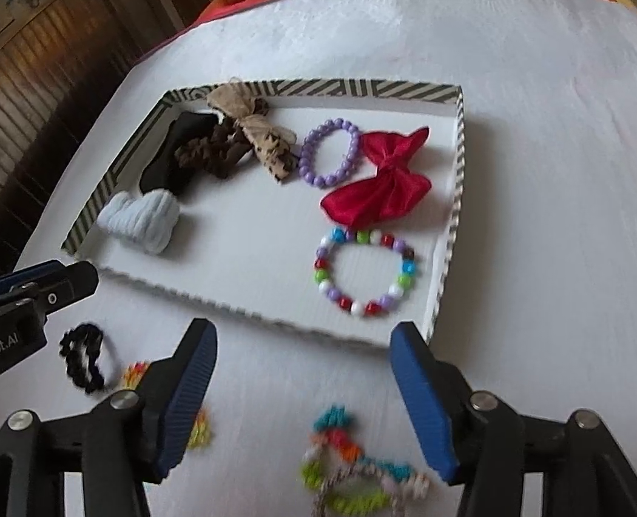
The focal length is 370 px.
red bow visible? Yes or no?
yes
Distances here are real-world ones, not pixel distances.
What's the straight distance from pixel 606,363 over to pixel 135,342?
34.7 cm
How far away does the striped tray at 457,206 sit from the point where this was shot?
22.8 cm
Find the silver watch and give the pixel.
not in frame
